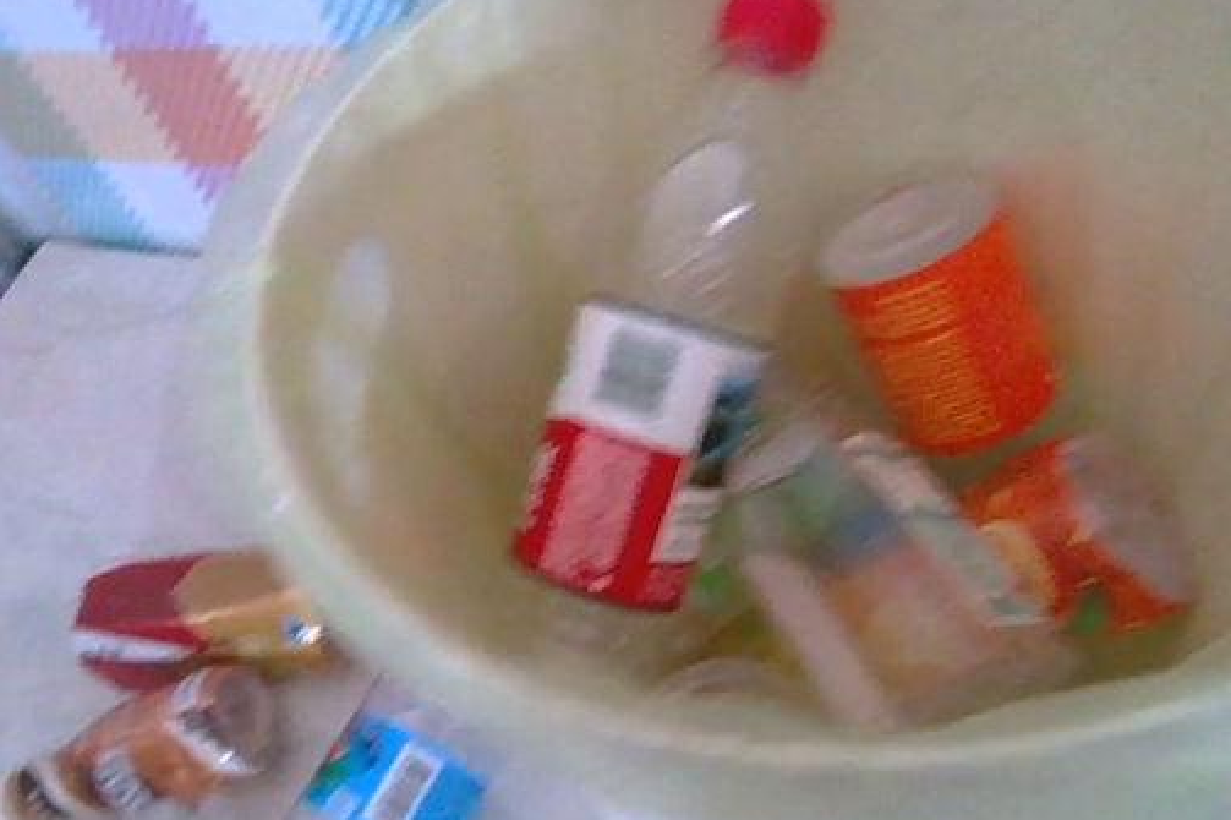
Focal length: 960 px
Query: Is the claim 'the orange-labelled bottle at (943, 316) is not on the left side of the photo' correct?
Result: Yes.
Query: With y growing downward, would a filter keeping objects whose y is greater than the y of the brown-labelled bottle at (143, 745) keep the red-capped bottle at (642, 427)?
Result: No.
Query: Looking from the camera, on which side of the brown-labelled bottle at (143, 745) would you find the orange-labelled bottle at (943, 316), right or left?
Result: Right.
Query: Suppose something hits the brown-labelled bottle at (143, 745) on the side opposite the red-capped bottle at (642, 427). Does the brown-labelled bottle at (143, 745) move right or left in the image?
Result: Right.
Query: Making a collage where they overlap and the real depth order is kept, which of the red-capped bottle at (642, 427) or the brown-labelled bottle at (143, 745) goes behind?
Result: The brown-labelled bottle.
